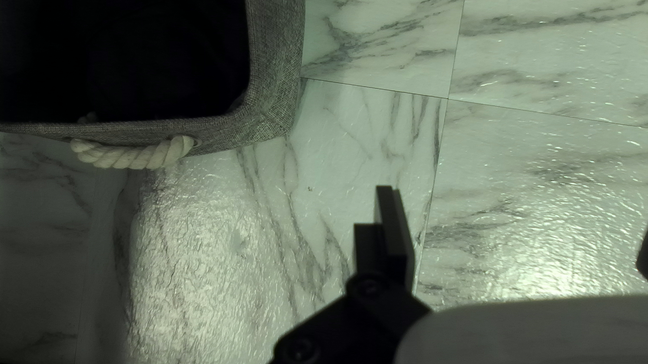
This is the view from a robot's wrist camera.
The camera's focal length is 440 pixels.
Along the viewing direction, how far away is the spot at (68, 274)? Around 0.417 m.
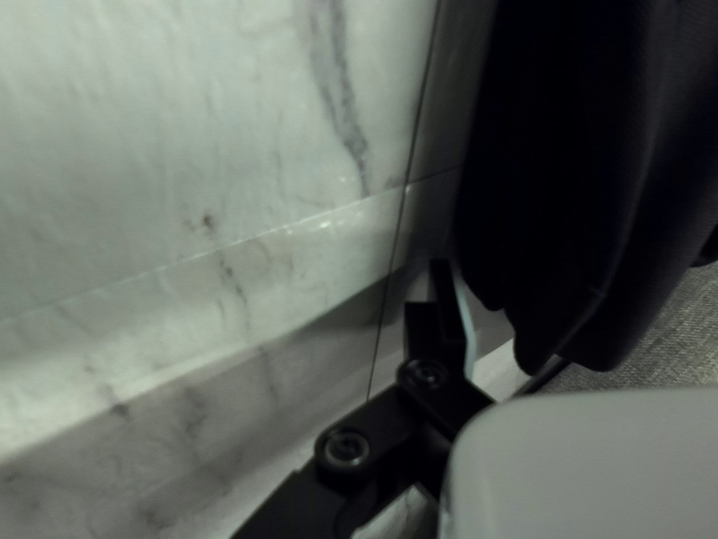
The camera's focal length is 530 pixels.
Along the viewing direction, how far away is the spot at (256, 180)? Around 0.096 m.
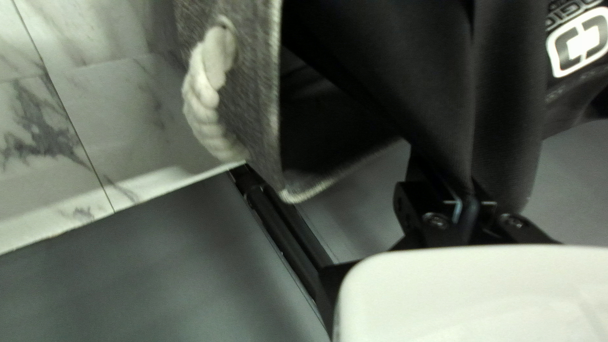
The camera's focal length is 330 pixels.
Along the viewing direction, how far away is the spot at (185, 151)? Around 0.315 m.
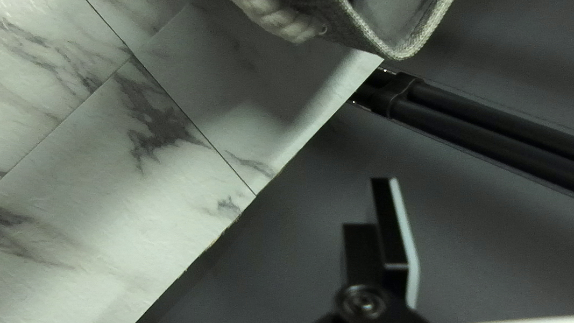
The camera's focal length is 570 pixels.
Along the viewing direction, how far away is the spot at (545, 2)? Around 0.487 m.
